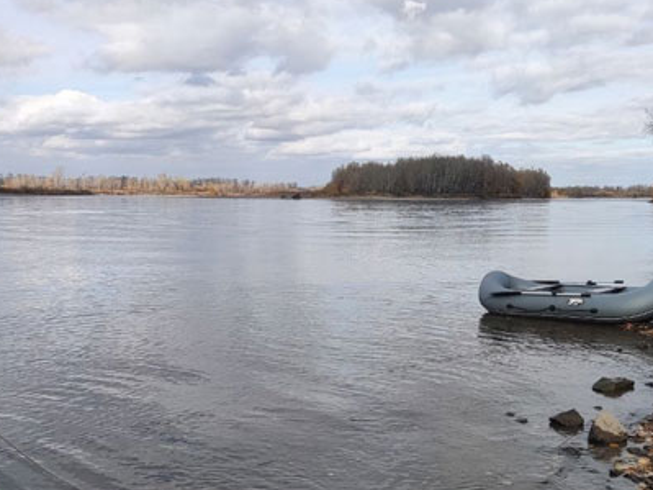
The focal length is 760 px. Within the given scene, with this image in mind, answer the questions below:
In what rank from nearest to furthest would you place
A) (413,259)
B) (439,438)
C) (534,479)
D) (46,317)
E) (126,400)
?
1. (534,479)
2. (439,438)
3. (126,400)
4. (46,317)
5. (413,259)

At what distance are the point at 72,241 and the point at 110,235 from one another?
5557 mm

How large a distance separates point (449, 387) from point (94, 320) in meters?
8.13

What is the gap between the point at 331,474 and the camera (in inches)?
277

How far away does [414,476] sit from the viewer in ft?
22.7

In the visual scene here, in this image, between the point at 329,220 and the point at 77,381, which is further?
the point at 329,220

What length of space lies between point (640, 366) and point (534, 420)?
11.0 ft

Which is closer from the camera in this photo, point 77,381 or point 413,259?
point 77,381

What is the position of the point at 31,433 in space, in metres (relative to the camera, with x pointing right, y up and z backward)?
(-3.19, -2.06, -8.49)

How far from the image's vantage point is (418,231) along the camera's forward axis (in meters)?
42.6

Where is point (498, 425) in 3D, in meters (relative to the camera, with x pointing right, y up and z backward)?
(1.94, -2.04, -8.33)

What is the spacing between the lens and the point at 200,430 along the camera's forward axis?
852cm

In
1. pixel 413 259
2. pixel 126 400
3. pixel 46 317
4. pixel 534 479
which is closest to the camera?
pixel 534 479

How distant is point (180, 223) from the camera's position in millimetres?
54035

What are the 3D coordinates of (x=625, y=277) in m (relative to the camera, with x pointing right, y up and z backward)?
(8.87, -0.96, -21.74)

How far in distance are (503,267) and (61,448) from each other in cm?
1871

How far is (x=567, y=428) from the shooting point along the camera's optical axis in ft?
26.1

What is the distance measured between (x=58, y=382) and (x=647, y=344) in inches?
362

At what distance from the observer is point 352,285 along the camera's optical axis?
66.0 ft

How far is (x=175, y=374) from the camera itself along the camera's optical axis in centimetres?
1109

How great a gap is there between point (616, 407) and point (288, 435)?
3957 mm

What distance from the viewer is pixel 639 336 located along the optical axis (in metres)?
13.0

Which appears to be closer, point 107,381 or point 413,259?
point 107,381
